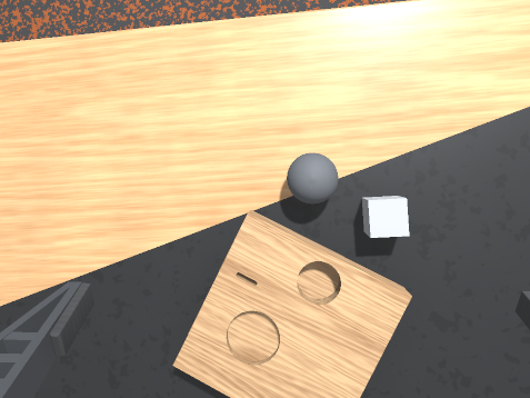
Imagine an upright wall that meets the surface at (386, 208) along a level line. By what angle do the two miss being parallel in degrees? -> 90
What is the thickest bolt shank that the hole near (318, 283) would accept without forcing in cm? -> 3
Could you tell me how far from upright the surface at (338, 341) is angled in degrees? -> 90
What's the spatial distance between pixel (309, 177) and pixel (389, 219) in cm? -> 7
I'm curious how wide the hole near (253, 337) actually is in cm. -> 4
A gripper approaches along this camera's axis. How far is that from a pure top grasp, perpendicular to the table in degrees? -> 6
